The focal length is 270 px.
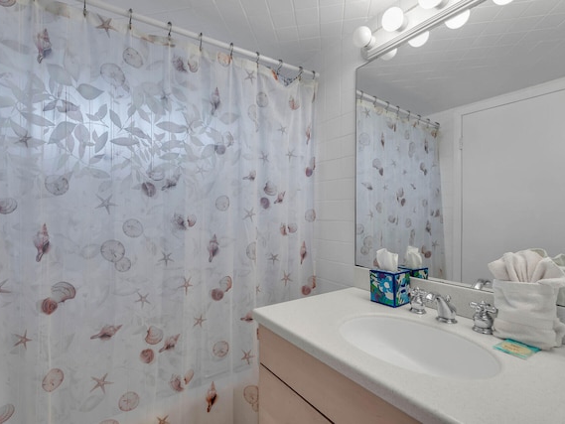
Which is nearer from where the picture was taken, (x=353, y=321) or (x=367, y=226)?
(x=353, y=321)

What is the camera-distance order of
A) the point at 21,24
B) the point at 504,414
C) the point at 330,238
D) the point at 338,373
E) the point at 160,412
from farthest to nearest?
the point at 330,238, the point at 160,412, the point at 21,24, the point at 338,373, the point at 504,414

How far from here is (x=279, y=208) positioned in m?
1.58

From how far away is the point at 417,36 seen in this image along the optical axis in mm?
1204

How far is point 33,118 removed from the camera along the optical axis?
980 millimetres

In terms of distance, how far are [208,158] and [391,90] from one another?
948mm

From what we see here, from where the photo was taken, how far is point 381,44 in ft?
4.33

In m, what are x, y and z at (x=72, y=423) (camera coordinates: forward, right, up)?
(1.06, -0.83, -0.84)

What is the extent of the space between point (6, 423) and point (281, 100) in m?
1.82

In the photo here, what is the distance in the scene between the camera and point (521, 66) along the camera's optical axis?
94 centimetres

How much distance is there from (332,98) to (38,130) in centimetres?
141

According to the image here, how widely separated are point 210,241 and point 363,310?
76 cm

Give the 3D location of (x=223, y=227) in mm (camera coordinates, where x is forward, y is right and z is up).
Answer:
(1373, -297, -81)

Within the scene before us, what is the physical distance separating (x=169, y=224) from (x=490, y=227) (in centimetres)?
128

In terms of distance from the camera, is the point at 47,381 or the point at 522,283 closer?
the point at 522,283

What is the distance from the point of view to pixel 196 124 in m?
1.30

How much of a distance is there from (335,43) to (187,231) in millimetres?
1336

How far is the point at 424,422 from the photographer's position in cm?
54

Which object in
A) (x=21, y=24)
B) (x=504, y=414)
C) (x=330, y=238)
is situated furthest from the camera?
(x=330, y=238)

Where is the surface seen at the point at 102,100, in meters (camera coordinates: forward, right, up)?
(1.10, -0.74, 0.45)

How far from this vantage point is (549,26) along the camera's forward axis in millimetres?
888

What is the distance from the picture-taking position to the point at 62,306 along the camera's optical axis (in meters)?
1.03

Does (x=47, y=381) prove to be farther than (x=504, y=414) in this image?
Yes
